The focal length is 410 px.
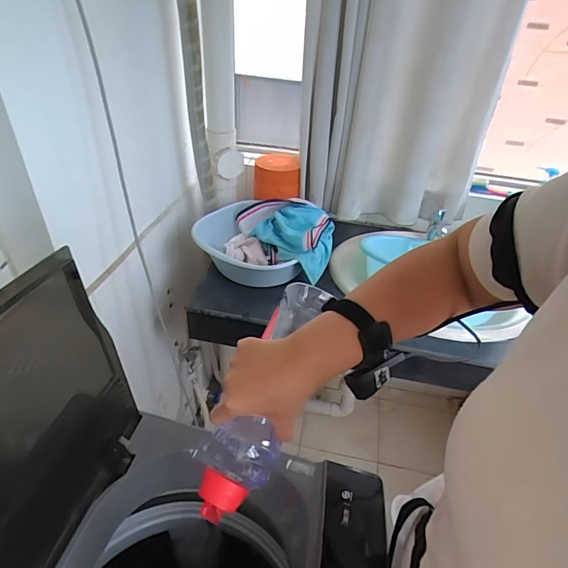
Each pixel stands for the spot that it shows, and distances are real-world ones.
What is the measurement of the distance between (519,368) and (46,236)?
0.710 m

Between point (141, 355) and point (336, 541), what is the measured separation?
2.379ft

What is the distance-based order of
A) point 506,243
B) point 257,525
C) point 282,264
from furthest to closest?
1. point 282,264
2. point 257,525
3. point 506,243

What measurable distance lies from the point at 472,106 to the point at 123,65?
34.39 inches

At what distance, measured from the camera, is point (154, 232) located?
3.439 feet

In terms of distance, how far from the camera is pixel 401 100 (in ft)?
2.896

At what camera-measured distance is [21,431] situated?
66.7 centimetres

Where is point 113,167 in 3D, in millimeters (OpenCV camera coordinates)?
(-343, -234, 817)

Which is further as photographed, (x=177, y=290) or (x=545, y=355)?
(x=177, y=290)

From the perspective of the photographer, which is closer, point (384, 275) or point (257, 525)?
point (384, 275)

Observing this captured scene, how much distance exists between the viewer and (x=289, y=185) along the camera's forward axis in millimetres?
1153

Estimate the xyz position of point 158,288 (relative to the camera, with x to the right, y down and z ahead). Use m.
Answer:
(-0.349, 0.013, 1.128)

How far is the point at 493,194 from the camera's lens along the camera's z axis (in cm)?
116.4

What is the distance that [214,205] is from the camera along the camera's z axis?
1107 mm

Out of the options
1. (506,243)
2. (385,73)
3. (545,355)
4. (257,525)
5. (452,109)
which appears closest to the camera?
(545,355)

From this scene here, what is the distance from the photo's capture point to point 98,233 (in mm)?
856

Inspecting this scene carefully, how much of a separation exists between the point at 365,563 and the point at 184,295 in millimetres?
850

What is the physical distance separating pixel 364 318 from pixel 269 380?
0.120m

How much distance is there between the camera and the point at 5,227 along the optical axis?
68.1 centimetres

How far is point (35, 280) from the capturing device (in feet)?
1.345

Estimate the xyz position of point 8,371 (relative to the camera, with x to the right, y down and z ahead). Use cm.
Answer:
(-45.6, 14.5, 67.1)

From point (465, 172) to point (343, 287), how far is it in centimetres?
46.5

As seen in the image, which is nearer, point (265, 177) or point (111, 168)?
point (111, 168)
